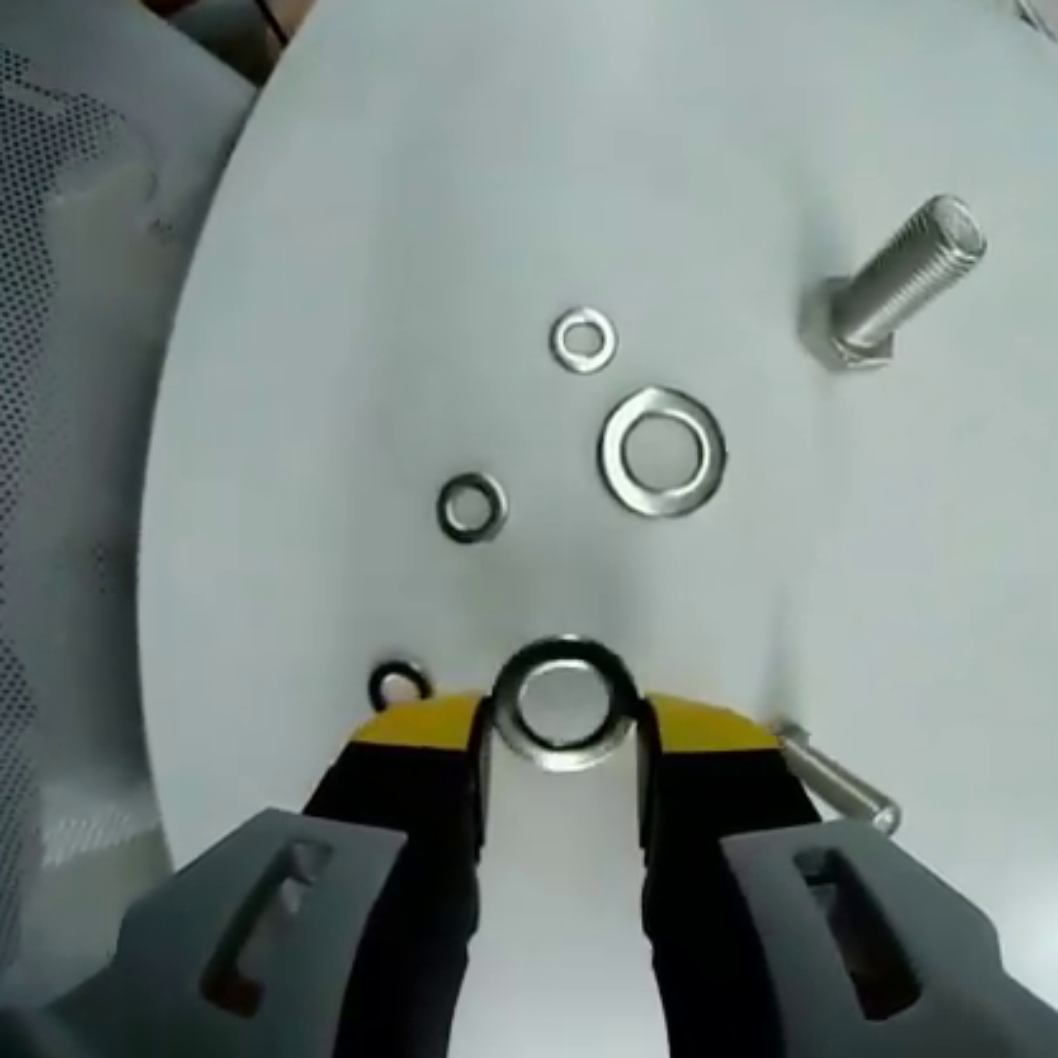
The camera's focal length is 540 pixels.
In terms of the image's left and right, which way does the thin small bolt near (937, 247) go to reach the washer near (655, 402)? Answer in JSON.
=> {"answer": "left"}
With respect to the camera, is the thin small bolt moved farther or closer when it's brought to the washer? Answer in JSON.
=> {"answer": "farther"}
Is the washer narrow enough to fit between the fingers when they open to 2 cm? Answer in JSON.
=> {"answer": false}
